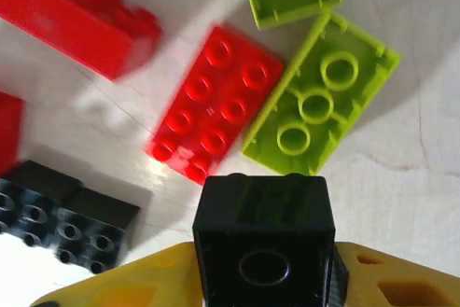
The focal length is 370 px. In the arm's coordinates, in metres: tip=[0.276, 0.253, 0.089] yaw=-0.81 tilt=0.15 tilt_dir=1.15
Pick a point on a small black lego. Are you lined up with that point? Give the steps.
Small black lego: pixel (263, 246)
Spot straight below the gripper: (266, 263)
Error right in the image ≈ -0.001 m
Error up in the image ≈ 0.012 m
Image right, in the arm's axes = (cos(yaw), sin(yaw)) = (cos(-0.81), sin(-0.81)) = (0.689, -0.724)
Image up, in the arm's axes = (-sin(yaw), cos(yaw)) = (0.724, 0.689)
Move = error right · image right + error up · image up = -0.001 · (0.689, -0.724) + 0.012 · (0.724, 0.689) = (0.008, 0.009) m
Target = tip + move = (0.276, 0.253) + (0.008, 0.009) = (0.284, 0.262) m
Distance to move = √(0.008² + 0.009²) = 0.012 m
Lined up (within 0.02 m)? 0.012 < 0.02, so yes
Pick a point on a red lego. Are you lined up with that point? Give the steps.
Red lego: pixel (216, 104)
Spot straight below the gripper: (266, 263)
Error right in the image ≈ -0.023 m
Error up in the image ≈ 0.025 m
Image right, in the arm's axes = (cos(yaw), sin(yaw)) = (cos(-0.81), sin(-0.81)) = (0.689, -0.724)
Image up, in the arm's axes = (-sin(yaw), cos(yaw)) = (0.724, 0.689)
Move = error right · image right + error up · image up = -0.023 · (0.689, -0.724) + 0.025 · (0.724, 0.689) = (0.002, 0.034) m
Target = tip + move = (0.276, 0.253) + (0.002, 0.034) = (0.278, 0.287) m
Distance to move = √(0.002² + 0.034²) = 0.034 m
Lined up (within 0.02 m)? 0.034 ≥ 0.02, so no
